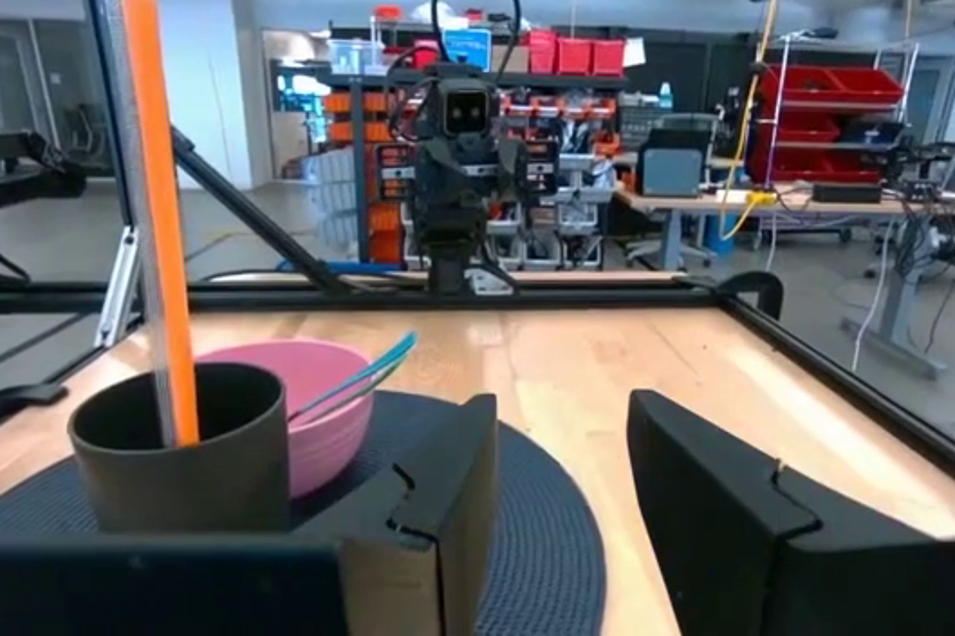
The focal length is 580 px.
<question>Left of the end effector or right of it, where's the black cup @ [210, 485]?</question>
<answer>left</answer>
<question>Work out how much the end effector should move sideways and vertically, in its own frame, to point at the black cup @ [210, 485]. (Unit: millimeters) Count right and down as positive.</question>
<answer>-117, 75</answer>
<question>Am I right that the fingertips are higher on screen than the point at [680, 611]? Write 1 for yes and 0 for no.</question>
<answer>1</answer>
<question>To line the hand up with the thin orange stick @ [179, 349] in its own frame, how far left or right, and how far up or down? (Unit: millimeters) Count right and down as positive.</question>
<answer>-115, 20</answer>
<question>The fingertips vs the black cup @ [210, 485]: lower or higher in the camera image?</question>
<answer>higher</answer>
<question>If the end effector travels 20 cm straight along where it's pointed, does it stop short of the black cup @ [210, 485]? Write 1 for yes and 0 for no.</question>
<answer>0</answer>
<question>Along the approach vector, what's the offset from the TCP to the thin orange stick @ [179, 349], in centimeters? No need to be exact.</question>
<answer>7</answer>
